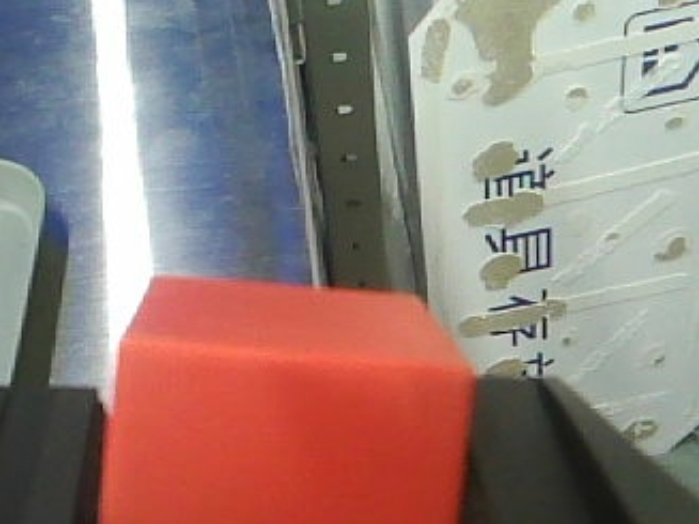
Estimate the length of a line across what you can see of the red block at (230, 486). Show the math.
Actual size ≈ 3.2 cm
Edge pixels: (102, 476), (458, 506)
Size in the image = sqrt((458 - 102)^2 + (506 - 476)^2) = 357 px
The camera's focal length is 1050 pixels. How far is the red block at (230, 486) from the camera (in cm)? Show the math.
Depth = focal length * actual size / size in the image = 1050 * 3.2 / 357 = 9.4 cm
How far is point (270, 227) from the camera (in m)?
0.40
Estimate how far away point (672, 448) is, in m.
1.24
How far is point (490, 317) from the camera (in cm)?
105.8
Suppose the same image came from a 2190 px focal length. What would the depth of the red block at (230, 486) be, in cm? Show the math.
Depth = focal length * actual size / size in the image = 2190 * 3.2 / 357 = 19.6 cm
